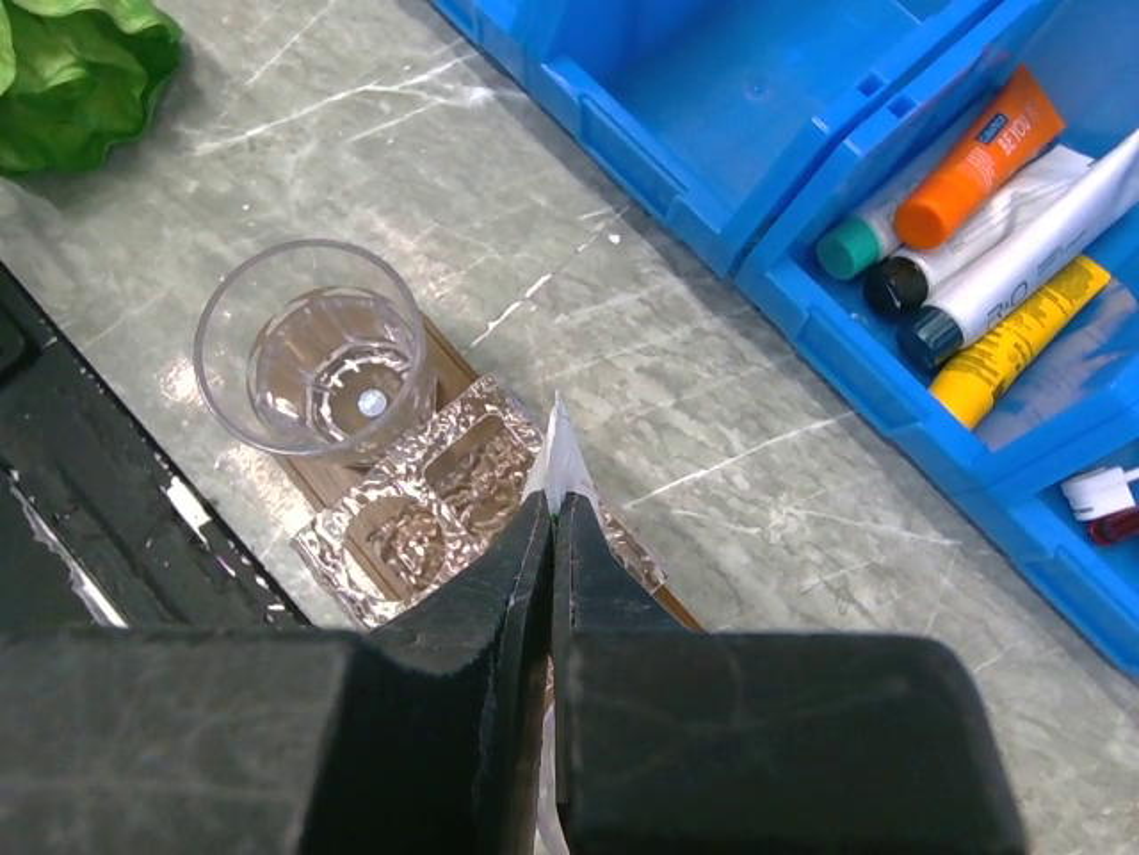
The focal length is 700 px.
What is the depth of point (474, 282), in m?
0.386
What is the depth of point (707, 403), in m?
0.375
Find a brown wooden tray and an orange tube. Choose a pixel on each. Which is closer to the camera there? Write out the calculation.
Brown wooden tray: pixel (323, 481), depth ≈ 33.4 cm
Orange tube: pixel (1022, 120), depth ≈ 37.9 cm
Compare the depths: 33.4 < 37.9
Closer: brown wooden tray
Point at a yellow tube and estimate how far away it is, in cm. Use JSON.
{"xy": [979, 374], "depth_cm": 35.0}
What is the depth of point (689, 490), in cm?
36.4
